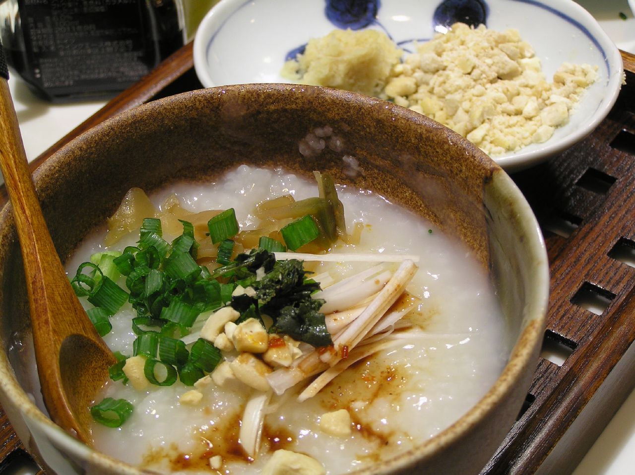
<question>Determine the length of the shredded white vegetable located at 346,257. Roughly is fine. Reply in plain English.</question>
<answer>Maybe 4 cm.</answer>
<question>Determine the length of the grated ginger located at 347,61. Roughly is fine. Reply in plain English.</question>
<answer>Maybe 4 cm.</answer>
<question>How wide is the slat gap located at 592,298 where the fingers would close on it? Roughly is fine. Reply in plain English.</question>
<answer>roughly 1 cm</answer>
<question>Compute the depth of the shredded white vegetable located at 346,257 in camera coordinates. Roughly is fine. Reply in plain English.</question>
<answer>About 26 cm.</answer>
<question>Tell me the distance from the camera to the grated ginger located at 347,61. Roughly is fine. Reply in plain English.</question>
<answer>The camera is 35 cm from the grated ginger located at 347,61.</answer>
